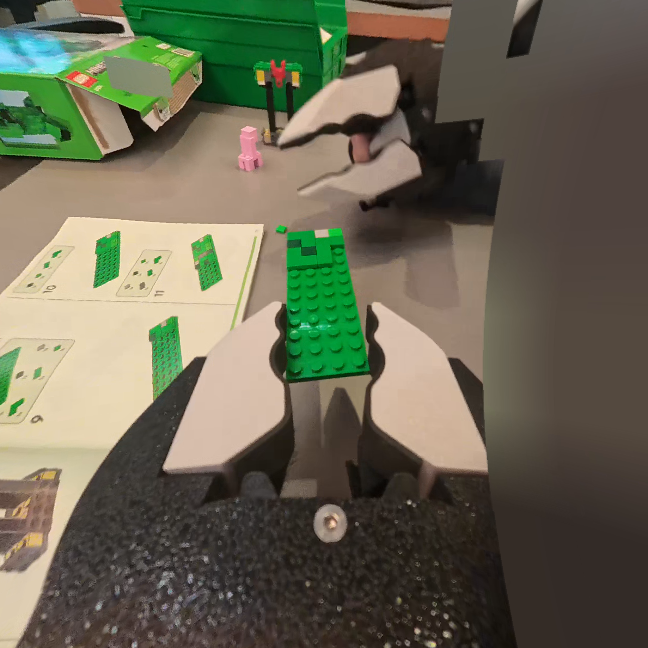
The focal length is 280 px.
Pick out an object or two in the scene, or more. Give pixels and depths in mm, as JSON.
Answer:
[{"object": "green plate", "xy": [323, 317], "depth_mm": 128}, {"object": "matte paper instruction booklet", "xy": [134, 317], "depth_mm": 202}]

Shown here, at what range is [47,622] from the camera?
1.66 inches

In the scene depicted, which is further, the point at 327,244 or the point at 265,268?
the point at 265,268

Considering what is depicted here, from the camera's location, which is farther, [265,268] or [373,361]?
[265,268]

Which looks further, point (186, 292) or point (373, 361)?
point (186, 292)

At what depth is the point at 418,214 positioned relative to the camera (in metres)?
0.300

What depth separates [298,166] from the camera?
0.354 m

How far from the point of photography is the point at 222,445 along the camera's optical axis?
0.066 metres

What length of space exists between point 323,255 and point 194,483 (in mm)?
119

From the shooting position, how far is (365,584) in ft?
0.140

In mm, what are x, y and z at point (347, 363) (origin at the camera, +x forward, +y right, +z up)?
(113, 10, -16)

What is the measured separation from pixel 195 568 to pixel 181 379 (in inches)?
2.01

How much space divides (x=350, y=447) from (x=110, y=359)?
159mm

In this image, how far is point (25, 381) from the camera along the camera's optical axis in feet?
0.556

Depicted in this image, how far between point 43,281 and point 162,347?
122 mm

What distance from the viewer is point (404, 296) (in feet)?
0.745

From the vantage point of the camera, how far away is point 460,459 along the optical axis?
6.3 cm

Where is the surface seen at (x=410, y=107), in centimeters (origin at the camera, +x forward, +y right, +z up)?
(20.8, 6.4, 15.9)
